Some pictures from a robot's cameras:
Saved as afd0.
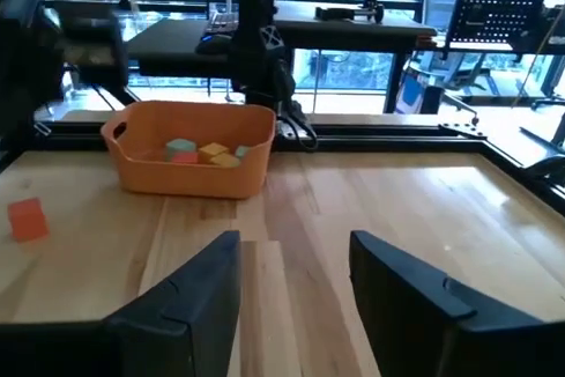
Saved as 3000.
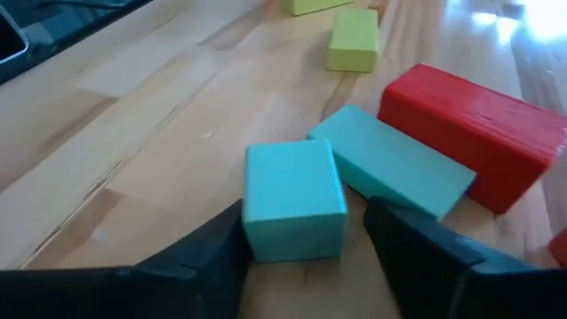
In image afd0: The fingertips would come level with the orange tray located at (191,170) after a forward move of 12.6 inches.
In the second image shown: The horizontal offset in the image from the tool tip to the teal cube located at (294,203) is 0.4 inches to the left.
